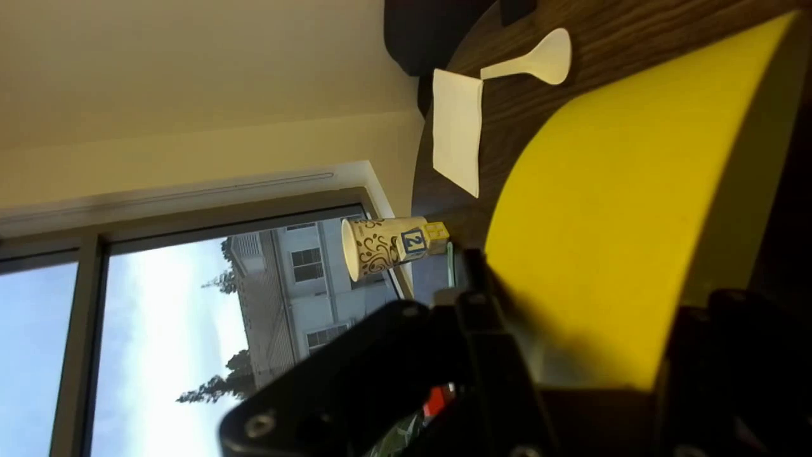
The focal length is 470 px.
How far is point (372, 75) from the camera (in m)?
1.846
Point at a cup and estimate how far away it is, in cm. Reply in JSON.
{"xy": [384, 243], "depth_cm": 62.4}
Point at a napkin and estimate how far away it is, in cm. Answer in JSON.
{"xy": [458, 89], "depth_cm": 50.9}
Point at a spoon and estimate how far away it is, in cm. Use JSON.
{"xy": [545, 62], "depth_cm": 34.8}
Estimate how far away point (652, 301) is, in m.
0.096
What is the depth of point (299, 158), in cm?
168.2
